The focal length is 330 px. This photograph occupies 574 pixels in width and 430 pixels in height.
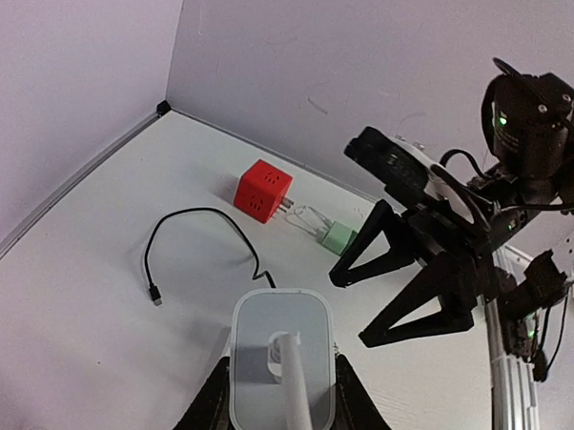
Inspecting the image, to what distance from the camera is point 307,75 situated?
52.9 cm

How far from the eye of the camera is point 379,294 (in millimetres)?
457

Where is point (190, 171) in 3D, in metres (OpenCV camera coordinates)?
(-0.155, -0.070, 0.503)

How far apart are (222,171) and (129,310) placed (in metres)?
0.281

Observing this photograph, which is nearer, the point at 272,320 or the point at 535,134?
the point at 272,320

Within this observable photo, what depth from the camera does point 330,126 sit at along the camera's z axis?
57.8 centimetres

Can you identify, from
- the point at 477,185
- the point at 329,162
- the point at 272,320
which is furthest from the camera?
the point at 329,162

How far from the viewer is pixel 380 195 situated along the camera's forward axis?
63.2 cm

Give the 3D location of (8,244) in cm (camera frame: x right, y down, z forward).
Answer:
(-35.9, 4.2, 31.0)

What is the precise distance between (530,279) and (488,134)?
16.59 inches

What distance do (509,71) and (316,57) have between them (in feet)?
1.251

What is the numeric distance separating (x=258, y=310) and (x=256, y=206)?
0.381m

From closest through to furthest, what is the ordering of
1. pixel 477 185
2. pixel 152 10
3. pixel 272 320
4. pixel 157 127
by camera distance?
pixel 272 320 < pixel 477 185 < pixel 152 10 < pixel 157 127

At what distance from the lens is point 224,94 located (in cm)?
59.0

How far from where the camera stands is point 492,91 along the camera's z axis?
0.180 metres

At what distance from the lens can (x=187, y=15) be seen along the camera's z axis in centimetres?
50.2

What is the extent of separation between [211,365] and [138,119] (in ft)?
1.559

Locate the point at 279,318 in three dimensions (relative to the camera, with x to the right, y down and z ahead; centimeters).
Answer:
(-0.2, 2.8, 8.4)

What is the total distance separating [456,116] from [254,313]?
1.816 ft

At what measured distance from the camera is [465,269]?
7.05 inches

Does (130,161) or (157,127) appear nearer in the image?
(130,161)

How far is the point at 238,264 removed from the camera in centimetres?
41.6

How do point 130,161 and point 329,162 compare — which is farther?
point 329,162
